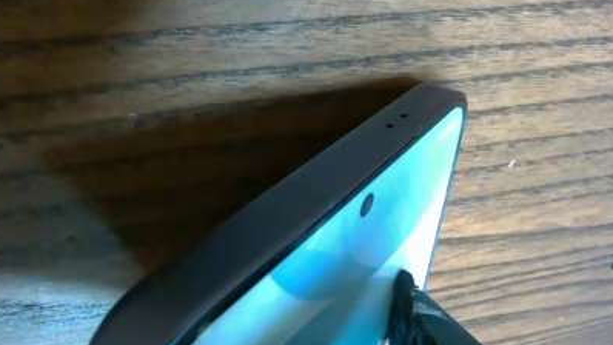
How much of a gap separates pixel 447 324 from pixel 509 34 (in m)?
0.054

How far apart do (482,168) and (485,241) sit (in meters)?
0.024

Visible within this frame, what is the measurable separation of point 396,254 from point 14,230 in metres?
0.063

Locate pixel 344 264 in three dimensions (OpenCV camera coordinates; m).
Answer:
(0.005, 0.013, 0.074)

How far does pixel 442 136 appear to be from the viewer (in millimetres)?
86

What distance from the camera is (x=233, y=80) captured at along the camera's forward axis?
79mm

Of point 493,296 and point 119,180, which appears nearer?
point 119,180

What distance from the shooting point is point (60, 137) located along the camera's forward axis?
0.074 metres

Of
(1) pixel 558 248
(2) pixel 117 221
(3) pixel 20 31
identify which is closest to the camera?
(3) pixel 20 31

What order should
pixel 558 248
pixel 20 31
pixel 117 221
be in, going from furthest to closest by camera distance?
pixel 558 248 > pixel 117 221 > pixel 20 31

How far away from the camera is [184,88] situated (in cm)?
7.7

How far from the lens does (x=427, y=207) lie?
0.091 m

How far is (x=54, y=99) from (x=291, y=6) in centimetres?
3.7

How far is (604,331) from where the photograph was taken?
178 millimetres

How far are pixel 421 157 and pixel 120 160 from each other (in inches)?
1.91

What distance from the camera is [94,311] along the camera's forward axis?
0.310 ft

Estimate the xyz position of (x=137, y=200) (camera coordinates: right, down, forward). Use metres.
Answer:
(-0.029, 0.005, 0.085)

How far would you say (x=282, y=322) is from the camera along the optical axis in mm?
67

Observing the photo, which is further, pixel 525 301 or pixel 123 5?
pixel 525 301

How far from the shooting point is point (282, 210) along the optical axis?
0.066 m

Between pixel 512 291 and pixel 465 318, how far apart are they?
1.5 centimetres

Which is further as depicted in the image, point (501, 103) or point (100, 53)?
point (501, 103)

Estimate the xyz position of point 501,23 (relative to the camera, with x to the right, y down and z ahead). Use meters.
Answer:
(0.036, -0.028, 0.091)
